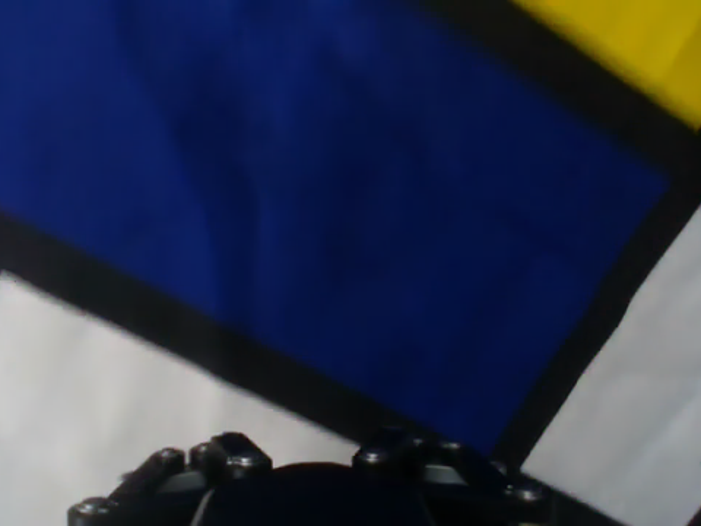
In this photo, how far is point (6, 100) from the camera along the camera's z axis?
0.263 m

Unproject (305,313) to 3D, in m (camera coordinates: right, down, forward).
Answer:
(-0.021, 0.023, 0.306)

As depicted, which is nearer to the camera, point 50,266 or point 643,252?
point 50,266

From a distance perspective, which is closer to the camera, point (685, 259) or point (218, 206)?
point (218, 206)

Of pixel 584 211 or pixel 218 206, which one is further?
pixel 584 211

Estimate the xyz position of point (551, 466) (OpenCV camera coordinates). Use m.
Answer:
(0.103, 0.105, 0.346)

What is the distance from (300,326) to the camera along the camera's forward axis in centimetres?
30.7

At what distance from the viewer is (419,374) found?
32.2 cm

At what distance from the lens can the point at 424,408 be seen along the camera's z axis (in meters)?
0.327

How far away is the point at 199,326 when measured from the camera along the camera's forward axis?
0.983 feet

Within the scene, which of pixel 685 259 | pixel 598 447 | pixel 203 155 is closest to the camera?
pixel 203 155

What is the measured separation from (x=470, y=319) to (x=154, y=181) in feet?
0.523

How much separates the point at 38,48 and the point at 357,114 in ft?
0.434

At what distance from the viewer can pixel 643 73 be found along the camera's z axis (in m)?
0.298

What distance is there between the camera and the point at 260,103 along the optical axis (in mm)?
279

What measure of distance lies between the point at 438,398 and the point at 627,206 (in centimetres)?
12.7

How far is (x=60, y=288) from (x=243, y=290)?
0.260 ft

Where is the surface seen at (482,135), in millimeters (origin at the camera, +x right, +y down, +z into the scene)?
(59, -57, 296)

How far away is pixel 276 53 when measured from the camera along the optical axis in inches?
10.80

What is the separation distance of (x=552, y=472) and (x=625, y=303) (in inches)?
3.75

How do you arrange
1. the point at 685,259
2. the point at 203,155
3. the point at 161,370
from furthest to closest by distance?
the point at 685,259
the point at 161,370
the point at 203,155

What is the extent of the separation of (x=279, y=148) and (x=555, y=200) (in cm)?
12.9

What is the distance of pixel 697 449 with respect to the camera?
1.170ft
